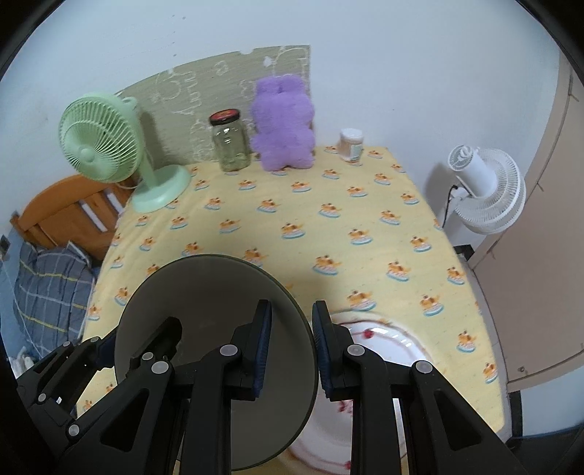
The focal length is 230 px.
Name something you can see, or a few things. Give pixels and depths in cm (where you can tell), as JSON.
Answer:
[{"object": "green desk fan", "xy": [106, 146]}, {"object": "purple plush toy", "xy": [283, 124], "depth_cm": 41.3}, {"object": "white floor fan", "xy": [485, 193]}, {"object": "yellow patterned tablecloth", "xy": [329, 190], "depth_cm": 44.2}, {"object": "dark grey bowl", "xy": [204, 302], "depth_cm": 13.8}, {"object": "small white jar", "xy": [351, 145], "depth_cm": 46.6}]

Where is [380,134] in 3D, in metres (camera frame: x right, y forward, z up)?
(0.254, 0.535, 0.326)

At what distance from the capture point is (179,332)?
0.440 feet

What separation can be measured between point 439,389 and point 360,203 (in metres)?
0.397

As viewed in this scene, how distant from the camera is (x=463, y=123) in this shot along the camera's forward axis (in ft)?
1.566

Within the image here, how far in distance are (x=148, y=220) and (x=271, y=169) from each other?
0.305 metres

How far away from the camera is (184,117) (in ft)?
1.465

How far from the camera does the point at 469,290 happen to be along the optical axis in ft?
0.949

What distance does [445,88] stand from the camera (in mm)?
396

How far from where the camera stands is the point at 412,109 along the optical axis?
0.466 metres

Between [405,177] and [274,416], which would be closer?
[274,416]

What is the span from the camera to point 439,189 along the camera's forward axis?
2.318 ft

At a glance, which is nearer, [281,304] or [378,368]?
[378,368]

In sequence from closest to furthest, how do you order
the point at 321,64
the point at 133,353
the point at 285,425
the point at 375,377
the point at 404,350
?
the point at 375,377
the point at 285,425
the point at 133,353
the point at 404,350
the point at 321,64

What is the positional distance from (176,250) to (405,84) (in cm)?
66.8

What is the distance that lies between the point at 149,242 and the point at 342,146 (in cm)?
48.1

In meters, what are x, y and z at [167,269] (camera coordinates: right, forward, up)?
(-0.077, 0.126, -0.012)

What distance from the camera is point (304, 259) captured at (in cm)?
34.9
